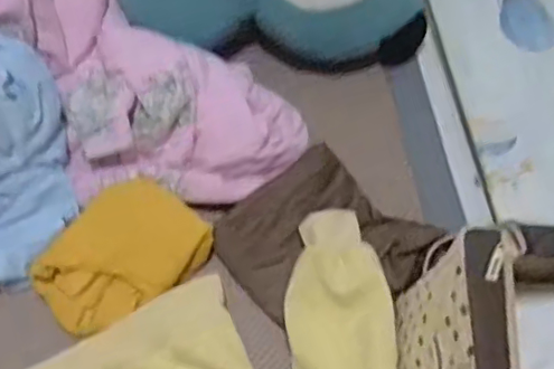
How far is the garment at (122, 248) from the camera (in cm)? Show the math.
Endpoints: (53, 315), (197, 211)
Actual size ≈ 23.8 cm
Size in pixels = sqrt((197 - 53)^2 + (315 - 211)^2) = 178 px
Focal length ≈ 640 px
Distance = focal length * actual size / size in pixels = 640 * 23.8 / 178 = 85.6 cm
